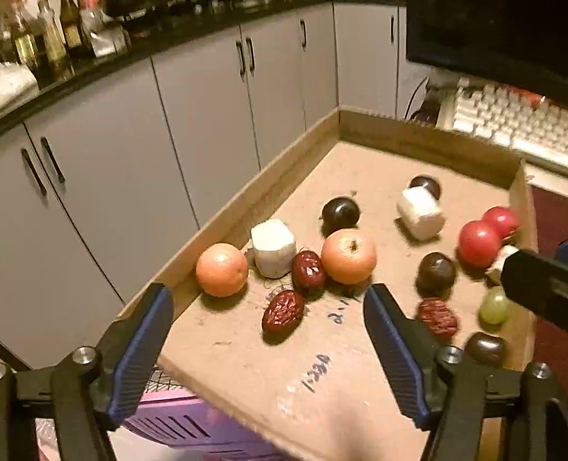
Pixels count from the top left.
farther from camera (the spot at pixel (353, 60) vs the cardboard tray at (310, 136)) = spot at pixel (353, 60)
the spot at pixel (108, 178) distance from viewpoint (centimetres) = 74.5
the spot at pixel (276, 174) depth value (centimetres) = 25.7
camera range to the spot at pixel (227, 445) (centimetres) = 31.4
depth at the spot at pixel (266, 407) (centimetres) = 15.3
depth to the spot at pixel (395, 285) (centimetres) = 20.2
camera depth of the spot at pixel (303, 346) (centimetres) = 17.7
